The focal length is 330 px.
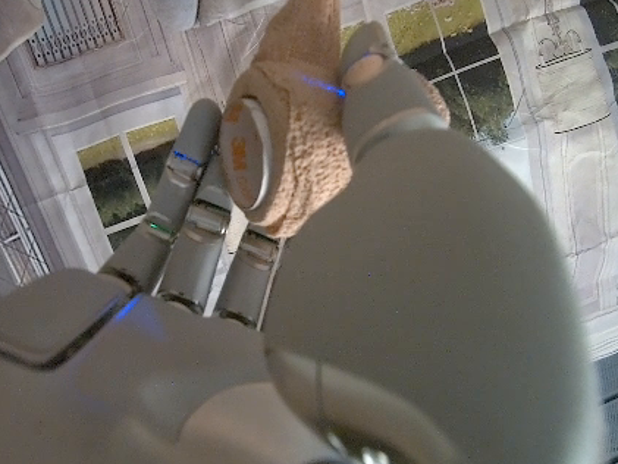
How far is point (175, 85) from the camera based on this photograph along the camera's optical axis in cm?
50.1

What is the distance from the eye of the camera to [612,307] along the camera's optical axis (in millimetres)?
749

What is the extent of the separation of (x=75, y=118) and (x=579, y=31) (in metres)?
0.85

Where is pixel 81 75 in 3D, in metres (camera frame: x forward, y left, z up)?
(0.455, 0.351, 0.224)

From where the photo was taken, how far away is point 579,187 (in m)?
0.66

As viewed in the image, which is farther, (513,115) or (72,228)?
(513,115)

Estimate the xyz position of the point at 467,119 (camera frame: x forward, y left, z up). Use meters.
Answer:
(0.593, -0.250, 0.168)

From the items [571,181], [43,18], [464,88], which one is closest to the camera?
[43,18]

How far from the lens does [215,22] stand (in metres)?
0.51

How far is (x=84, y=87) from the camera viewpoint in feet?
1.50

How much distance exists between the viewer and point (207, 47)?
51.3 centimetres

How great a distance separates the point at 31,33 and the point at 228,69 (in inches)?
11.60

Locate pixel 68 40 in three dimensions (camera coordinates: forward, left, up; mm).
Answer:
(445, 365, 270)

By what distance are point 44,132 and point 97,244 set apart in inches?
6.94

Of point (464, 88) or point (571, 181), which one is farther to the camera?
point (571, 181)

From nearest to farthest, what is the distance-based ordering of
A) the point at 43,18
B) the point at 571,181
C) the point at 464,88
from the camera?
the point at 43,18, the point at 464,88, the point at 571,181

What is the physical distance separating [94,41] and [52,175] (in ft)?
0.66

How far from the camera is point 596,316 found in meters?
0.74

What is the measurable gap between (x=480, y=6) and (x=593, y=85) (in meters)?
0.23

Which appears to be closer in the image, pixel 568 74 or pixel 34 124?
pixel 34 124

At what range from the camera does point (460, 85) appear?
59.6 centimetres

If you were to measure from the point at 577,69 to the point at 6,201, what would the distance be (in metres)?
0.95

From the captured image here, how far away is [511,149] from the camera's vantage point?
1.999 ft
